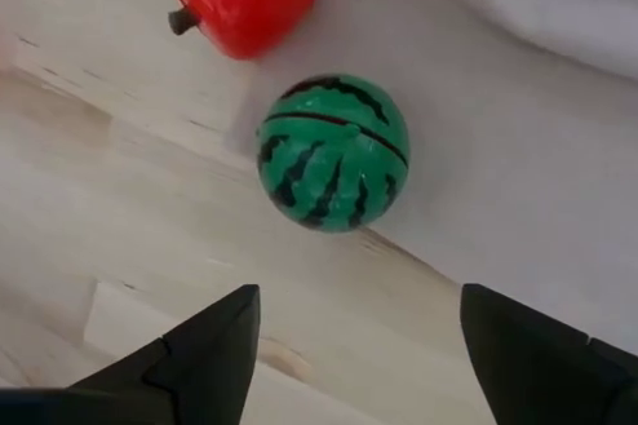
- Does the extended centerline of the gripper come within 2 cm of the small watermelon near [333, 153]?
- No
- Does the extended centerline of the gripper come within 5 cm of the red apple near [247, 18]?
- No
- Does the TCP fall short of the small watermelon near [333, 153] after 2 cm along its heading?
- Yes
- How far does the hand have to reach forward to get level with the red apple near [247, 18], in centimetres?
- 8.8 cm
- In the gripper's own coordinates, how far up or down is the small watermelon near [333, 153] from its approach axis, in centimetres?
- 2.9 cm up
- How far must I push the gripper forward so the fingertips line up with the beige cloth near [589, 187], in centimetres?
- 8.0 cm
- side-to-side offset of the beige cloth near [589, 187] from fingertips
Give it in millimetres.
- 102 mm to the right
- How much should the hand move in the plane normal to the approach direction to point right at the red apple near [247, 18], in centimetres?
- 4.3 cm to the left, 7.6 cm up
